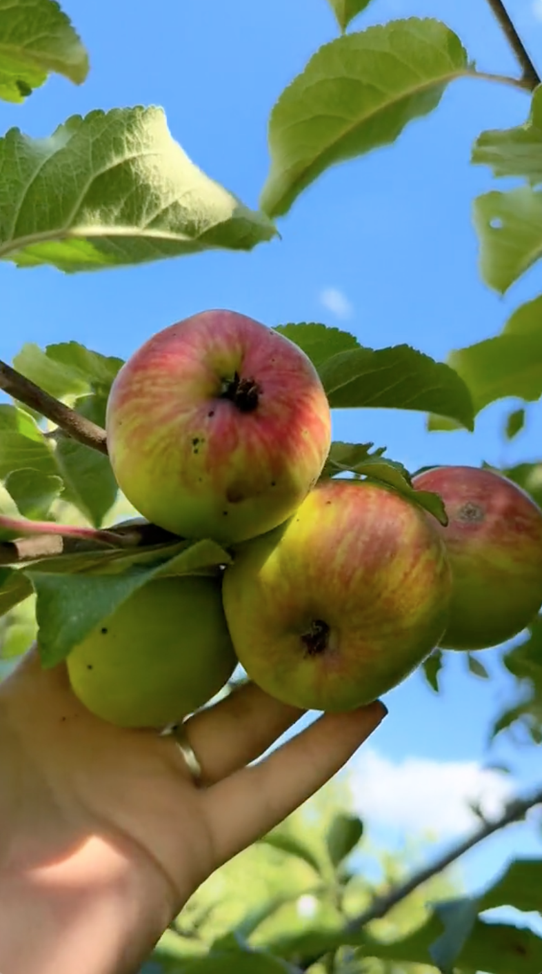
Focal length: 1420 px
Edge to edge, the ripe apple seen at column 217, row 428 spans 5.8 cm.
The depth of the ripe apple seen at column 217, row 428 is 35.4 cm.
